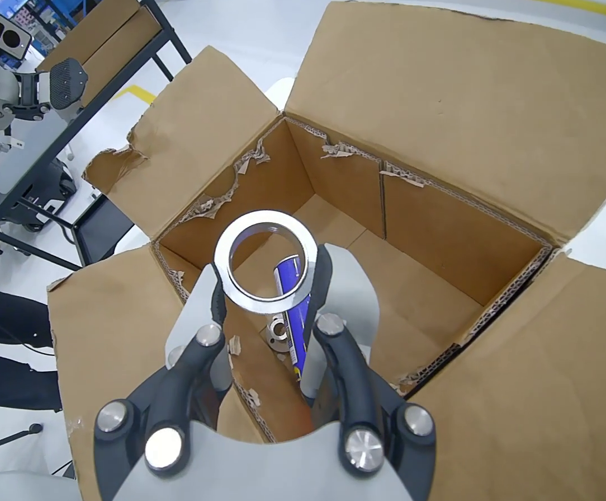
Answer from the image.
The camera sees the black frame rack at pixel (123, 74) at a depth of 63 cm.
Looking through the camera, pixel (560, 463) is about 12 cm away.
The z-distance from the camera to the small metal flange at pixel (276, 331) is 38 cm.
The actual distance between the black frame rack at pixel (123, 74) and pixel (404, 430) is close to 89 cm.
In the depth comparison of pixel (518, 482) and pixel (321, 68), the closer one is pixel (518, 482).
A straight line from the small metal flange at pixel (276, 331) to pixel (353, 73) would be 32 cm long.
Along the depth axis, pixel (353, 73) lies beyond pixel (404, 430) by 21 cm.
